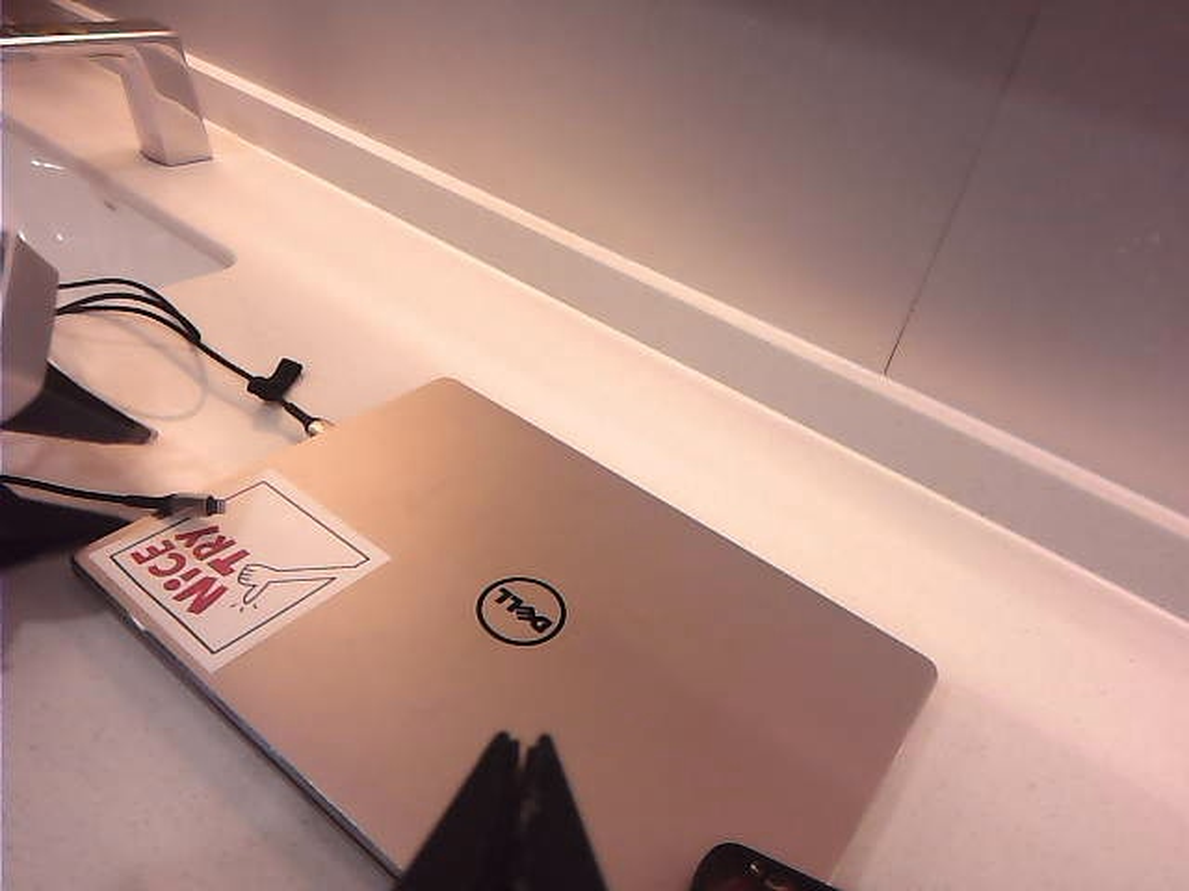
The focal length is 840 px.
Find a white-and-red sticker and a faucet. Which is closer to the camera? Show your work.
White-and-red sticker: at (229, 576), depth ≈ 36.8 cm
Faucet: at (145, 54), depth ≈ 67.7 cm
Comparison: 36.8 < 67.7
Closer to the camera: white-and-red sticker
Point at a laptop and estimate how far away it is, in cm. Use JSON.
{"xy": [428, 580], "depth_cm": 38.4}
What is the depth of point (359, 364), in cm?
55.3
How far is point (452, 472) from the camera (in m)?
0.447
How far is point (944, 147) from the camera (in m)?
0.465
